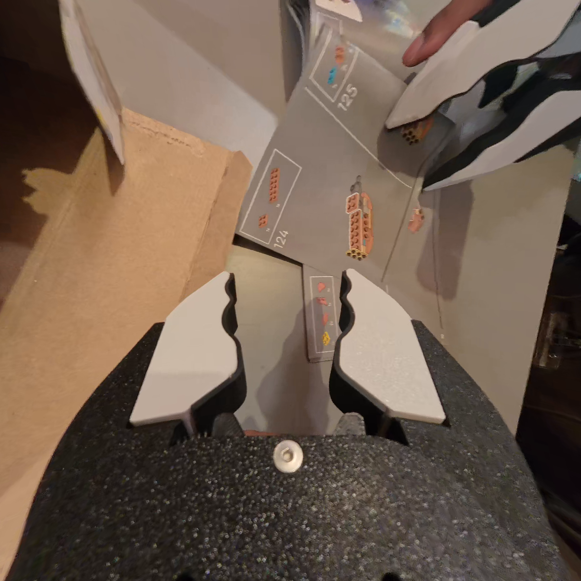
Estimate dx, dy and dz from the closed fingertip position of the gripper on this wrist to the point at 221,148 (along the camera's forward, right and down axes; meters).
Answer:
(0.027, -0.048, -0.090)

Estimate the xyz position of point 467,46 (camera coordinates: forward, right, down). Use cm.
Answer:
(12.7, 9.2, -12.7)

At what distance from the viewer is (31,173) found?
0.450 feet

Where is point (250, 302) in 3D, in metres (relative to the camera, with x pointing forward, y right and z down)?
(0.165, -0.027, 0.008)

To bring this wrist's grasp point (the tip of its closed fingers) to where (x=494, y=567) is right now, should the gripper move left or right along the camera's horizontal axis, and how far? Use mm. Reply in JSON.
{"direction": "right", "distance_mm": 32}

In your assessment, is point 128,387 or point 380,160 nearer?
point 128,387

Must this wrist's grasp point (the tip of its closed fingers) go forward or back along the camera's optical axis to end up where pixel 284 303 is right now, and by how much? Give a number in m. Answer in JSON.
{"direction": "forward", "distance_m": 0.028}

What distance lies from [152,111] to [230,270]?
11.9 cm

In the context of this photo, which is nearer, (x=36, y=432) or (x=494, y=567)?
(x=494, y=567)

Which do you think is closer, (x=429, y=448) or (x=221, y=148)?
(x=429, y=448)

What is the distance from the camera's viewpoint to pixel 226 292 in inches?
4.20

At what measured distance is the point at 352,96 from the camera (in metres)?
0.16

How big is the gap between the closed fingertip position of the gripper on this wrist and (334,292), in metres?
0.05

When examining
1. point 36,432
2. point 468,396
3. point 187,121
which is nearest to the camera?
point 468,396

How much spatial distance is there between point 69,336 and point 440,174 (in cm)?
26.7

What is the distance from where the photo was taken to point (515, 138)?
0.518 ft

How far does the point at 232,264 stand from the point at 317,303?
0.07m

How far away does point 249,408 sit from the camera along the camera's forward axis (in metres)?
0.16

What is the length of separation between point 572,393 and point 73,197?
47.2 centimetres

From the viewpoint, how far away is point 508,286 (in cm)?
23.9

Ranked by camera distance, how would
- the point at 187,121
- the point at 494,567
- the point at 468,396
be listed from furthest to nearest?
the point at 187,121 → the point at 468,396 → the point at 494,567

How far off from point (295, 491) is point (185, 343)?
55mm

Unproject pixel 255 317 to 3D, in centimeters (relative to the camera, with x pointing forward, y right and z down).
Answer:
(16.5, -2.4, 1.8)

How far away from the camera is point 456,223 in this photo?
0.23 meters

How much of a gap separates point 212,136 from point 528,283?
1.064 ft

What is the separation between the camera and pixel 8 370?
0.12 m

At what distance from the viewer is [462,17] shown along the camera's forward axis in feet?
0.44
